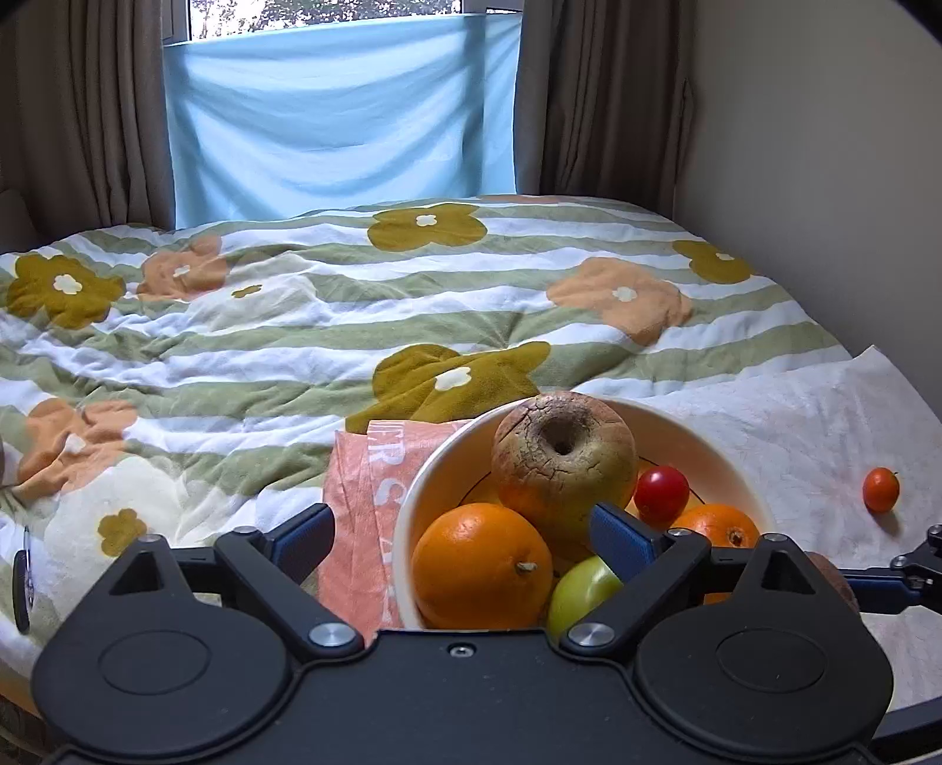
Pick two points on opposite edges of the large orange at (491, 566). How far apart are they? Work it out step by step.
Real size ≈ 5.7 cm
Endpoints: (411, 566), (553, 566)
Size in pixels = 553 - 411 = 142 px
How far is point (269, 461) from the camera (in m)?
0.485
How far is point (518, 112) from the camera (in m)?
1.119
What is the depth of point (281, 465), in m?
0.481
